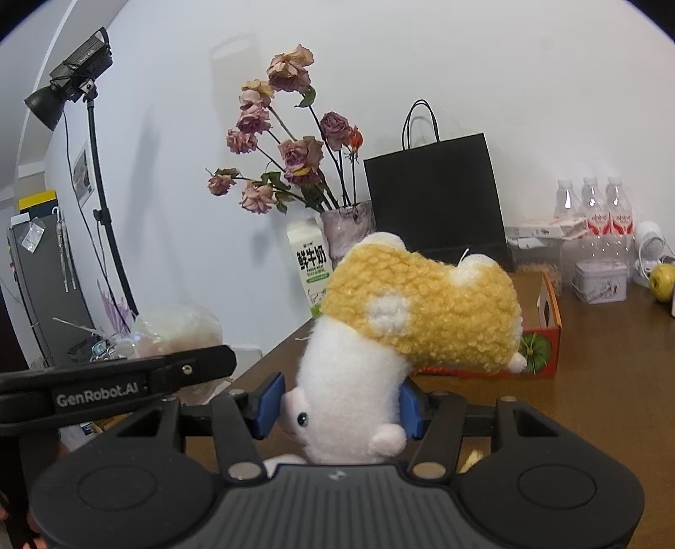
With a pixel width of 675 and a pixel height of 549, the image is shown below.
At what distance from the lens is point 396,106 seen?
1.958 ft

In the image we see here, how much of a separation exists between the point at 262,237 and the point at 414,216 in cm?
49.9

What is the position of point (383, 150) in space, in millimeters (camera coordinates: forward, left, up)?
(654, -103, 352)

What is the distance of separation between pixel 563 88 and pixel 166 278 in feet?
4.960

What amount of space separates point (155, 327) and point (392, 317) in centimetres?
12.4

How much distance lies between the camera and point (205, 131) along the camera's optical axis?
855 millimetres

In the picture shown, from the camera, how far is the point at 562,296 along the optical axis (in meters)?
0.500

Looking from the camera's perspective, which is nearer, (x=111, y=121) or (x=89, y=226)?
(x=111, y=121)

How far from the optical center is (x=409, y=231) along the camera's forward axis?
1.948 ft

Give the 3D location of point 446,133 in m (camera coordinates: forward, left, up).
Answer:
(0.576, -0.232, 0.370)

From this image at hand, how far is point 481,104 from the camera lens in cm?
51.2

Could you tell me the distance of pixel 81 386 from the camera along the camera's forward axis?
0.080m

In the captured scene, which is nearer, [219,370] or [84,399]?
[84,399]

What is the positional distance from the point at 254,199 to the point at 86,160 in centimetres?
167.1

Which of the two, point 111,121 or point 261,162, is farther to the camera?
point 111,121

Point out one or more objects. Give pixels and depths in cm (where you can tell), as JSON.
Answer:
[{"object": "open box", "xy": [544, 333], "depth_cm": 30.1}, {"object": "brown table", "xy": [611, 380]}]

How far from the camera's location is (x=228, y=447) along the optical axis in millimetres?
65

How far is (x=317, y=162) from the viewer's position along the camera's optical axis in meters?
0.547
